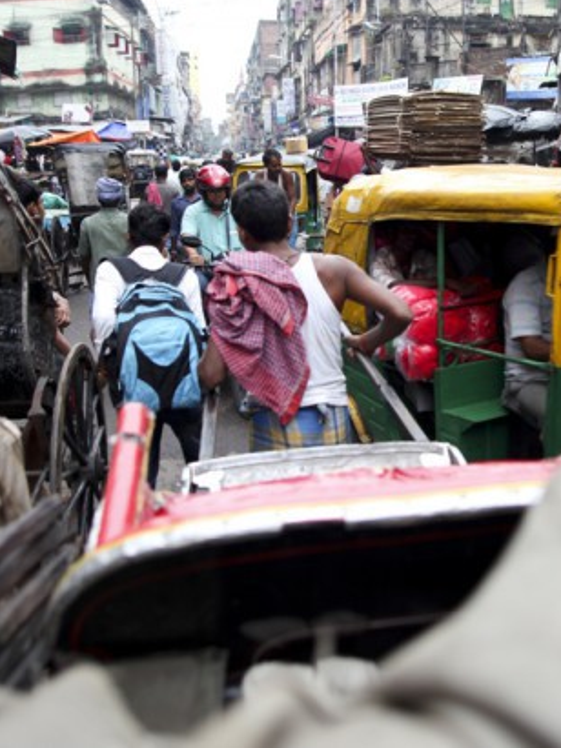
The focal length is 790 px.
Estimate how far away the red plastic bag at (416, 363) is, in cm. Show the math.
Edges: (394, 360), (438, 360)
Physical span: about 25.9 cm
Span in pixels = 438 - 394 = 44 px
Depth = focal length * physical span / span in pixels = 790 * 25.9 / 44 = 465.0 cm
